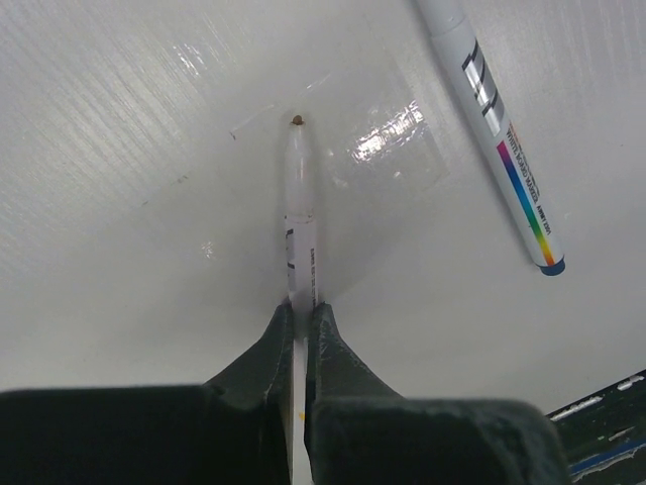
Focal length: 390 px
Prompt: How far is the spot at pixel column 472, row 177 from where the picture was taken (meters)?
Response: 0.13 m

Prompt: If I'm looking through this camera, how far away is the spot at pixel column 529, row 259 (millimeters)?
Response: 153 mm

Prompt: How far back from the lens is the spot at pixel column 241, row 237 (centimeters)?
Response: 13 cm

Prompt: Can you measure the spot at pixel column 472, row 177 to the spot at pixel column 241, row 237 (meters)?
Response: 0.08 m

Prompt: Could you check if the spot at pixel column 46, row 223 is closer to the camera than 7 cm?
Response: No

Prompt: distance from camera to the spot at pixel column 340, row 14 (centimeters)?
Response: 10 cm

